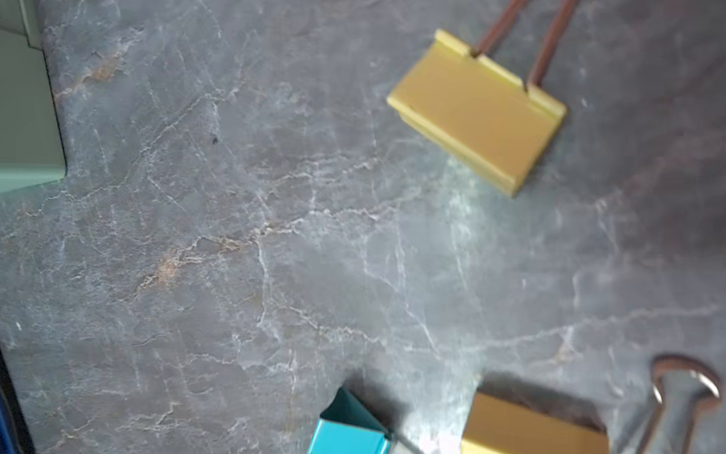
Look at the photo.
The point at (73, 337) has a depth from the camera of 272 mm.
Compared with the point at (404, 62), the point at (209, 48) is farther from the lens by 41 mm.
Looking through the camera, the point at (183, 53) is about 210 mm away.
